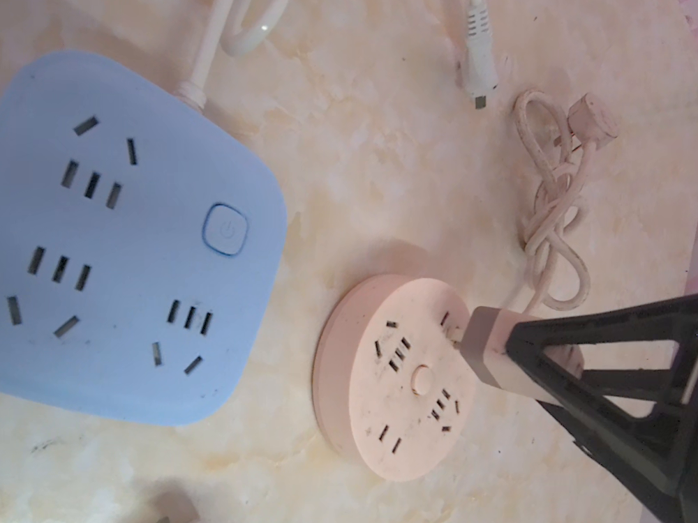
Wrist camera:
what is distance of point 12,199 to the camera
12.5cm
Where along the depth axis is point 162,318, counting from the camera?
15.1cm
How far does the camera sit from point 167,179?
15.2cm
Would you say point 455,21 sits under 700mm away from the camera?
yes
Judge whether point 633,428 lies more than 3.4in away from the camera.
yes
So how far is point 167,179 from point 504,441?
30.4cm
